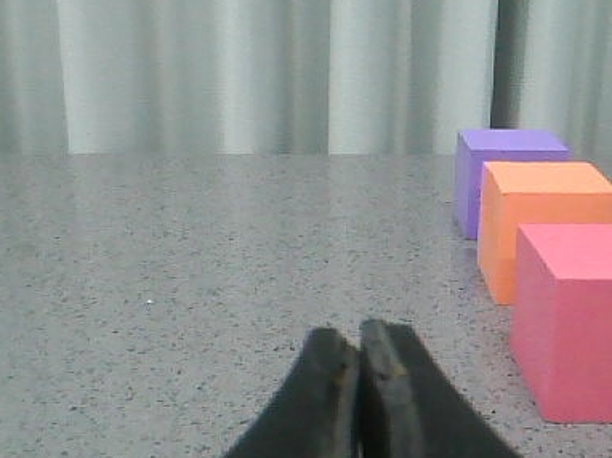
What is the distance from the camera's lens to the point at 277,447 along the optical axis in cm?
8.5

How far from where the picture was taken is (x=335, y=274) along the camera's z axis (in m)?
0.444

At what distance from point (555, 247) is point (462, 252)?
16.6cm

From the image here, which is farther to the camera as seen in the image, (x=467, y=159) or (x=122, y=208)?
(x=122, y=208)

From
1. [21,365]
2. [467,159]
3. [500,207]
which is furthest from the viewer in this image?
[467,159]

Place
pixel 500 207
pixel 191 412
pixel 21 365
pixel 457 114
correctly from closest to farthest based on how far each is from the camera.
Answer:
pixel 191 412, pixel 21 365, pixel 500 207, pixel 457 114

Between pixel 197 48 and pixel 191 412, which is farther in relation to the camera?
pixel 197 48

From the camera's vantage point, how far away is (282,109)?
2.396 feet

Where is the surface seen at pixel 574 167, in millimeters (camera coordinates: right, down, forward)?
(147, -34, 422)

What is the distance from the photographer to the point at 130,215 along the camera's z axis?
548 mm

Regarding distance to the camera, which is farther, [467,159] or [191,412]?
[467,159]

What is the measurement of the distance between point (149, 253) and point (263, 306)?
0.105 metres

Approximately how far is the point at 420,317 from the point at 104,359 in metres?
0.150

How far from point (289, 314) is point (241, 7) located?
367mm

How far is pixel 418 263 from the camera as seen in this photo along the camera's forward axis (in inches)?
18.03

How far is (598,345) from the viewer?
0.291 m

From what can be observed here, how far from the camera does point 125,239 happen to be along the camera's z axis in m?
0.503

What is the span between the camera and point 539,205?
0.386m

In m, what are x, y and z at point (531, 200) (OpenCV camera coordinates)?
(0.112, -0.014, 0.385)

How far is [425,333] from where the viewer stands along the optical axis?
0.375m

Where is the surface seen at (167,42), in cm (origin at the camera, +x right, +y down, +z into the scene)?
(-12.5, -17.0, 71.9)

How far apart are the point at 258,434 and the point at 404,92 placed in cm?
65.5

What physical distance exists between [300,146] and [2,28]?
287 millimetres
